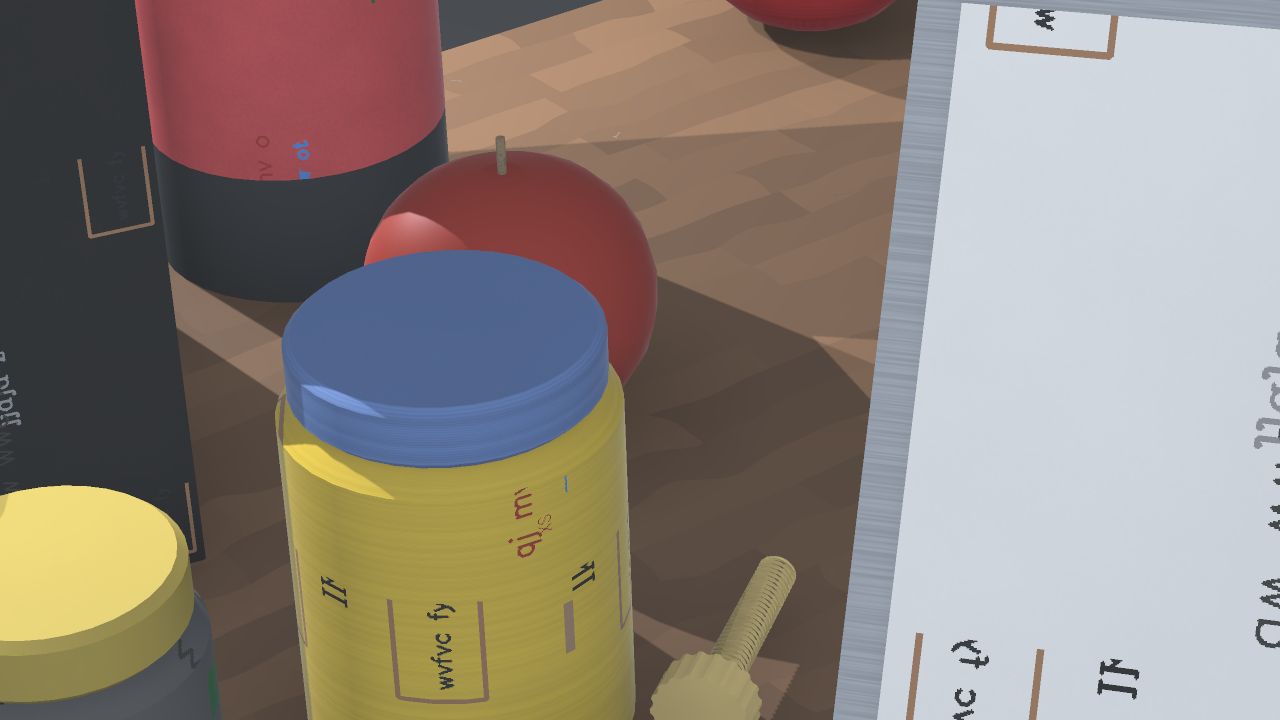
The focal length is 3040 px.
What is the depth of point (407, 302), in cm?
66.3
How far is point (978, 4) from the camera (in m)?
0.613
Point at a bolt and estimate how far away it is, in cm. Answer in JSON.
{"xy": [730, 656], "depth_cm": 70.4}
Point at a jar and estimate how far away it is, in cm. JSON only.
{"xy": [457, 494], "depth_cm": 63.3}
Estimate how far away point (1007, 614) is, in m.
0.605
